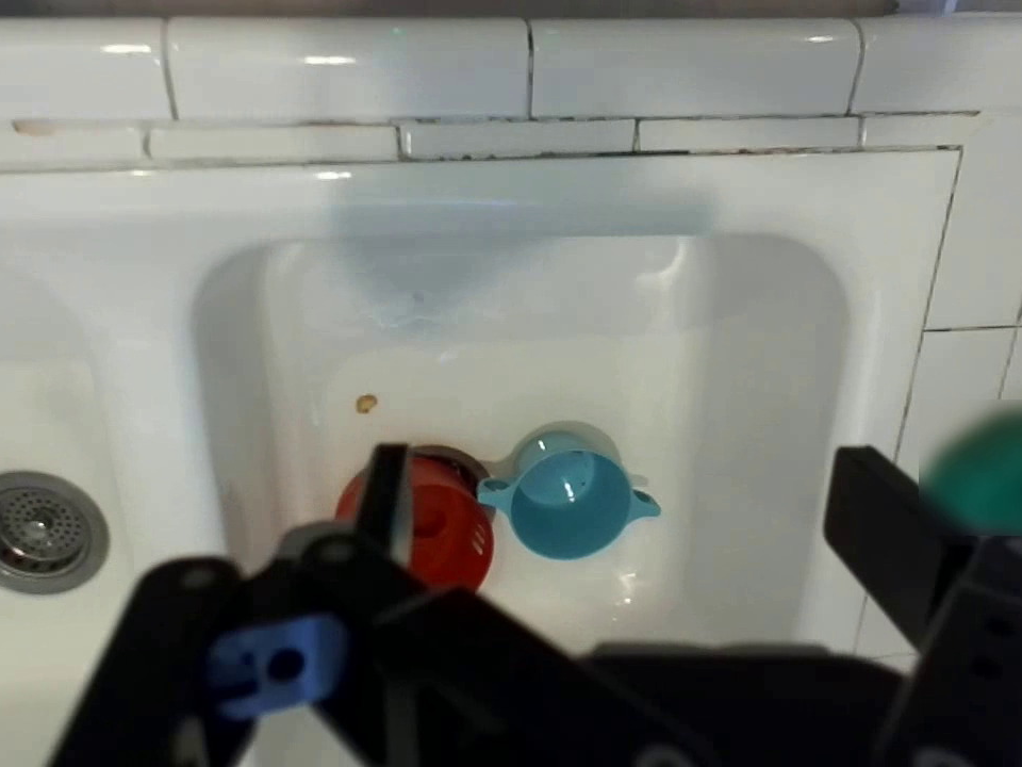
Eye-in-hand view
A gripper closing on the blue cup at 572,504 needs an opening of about 4.0 inches.
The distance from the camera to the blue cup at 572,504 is 26.0 inches.
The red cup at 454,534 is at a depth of 25.6 inches.
